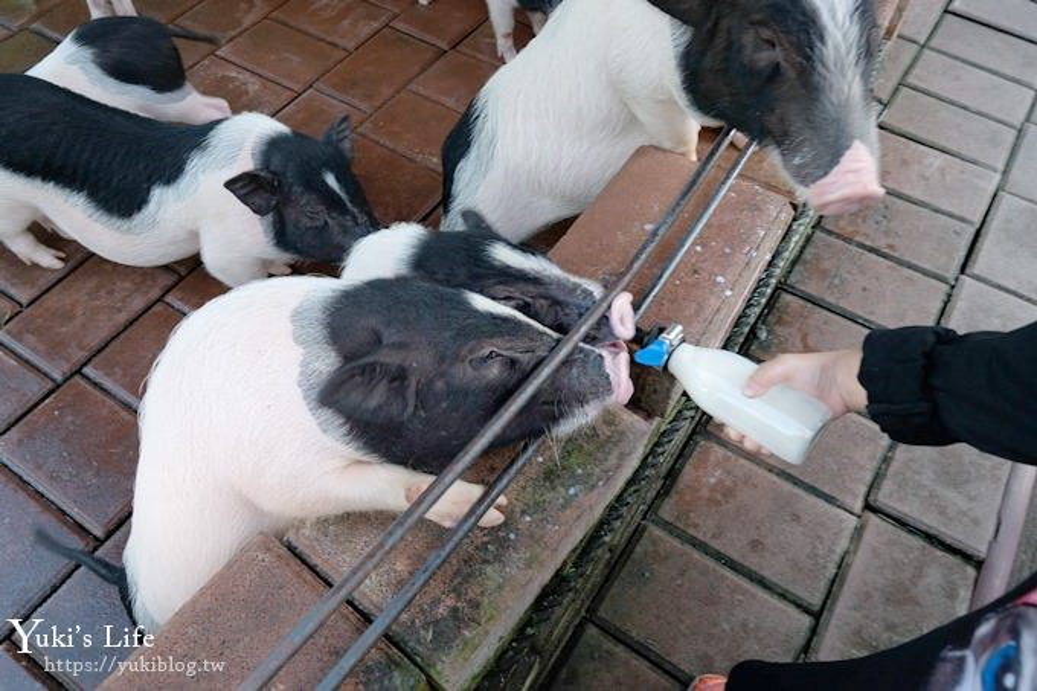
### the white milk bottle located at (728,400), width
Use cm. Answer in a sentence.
Edge to edge, the white milk bottle located at (728,400) spans 6.7 cm.

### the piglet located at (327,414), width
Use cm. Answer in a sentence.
Edge to edge, the piglet located at (327,414) spans 24.3 cm.

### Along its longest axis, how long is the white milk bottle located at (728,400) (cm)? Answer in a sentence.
The physical length of the white milk bottle located at (728,400) comes to roughly 19.0 cm.

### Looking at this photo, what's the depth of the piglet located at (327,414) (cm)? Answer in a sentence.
In camera coordinates, the piglet located at (327,414) has a depth of 112.4 cm.

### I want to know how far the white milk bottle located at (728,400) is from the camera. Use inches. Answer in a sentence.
The depth of the white milk bottle located at (728,400) is 45.7 in.

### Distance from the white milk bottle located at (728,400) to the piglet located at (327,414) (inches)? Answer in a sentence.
The piglet located at (327,414) and the white milk bottle located at (728,400) are 15.7 in apart.

